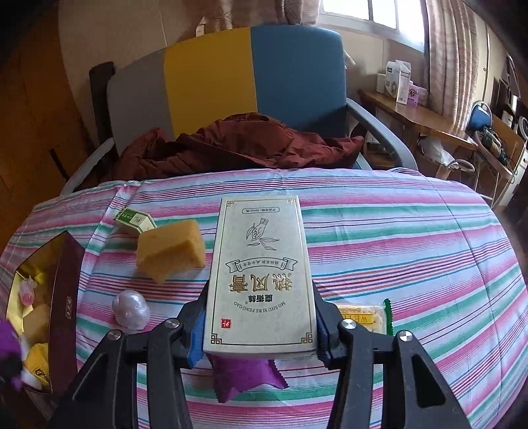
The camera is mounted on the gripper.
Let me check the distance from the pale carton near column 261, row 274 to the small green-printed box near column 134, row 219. 25.5 centimeters
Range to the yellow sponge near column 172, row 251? 20.5 centimeters
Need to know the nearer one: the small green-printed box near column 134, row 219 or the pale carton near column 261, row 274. the pale carton
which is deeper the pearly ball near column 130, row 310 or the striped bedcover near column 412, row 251 the striped bedcover
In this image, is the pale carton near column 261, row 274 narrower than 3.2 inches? yes
